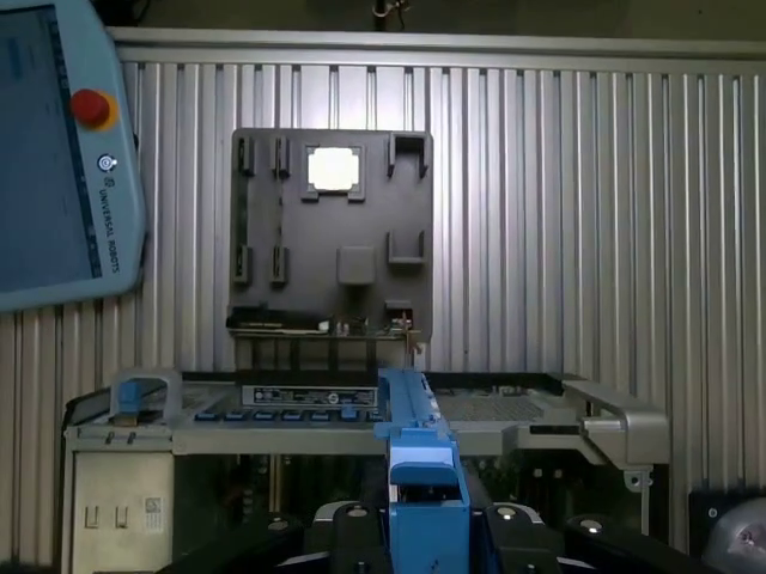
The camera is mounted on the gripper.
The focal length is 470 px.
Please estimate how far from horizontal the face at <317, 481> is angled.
approx. 2 degrees
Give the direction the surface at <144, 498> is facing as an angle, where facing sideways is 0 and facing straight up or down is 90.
approx. 86 degrees
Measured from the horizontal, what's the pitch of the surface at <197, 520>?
approx. 87 degrees
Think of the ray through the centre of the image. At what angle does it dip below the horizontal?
approx. 86 degrees
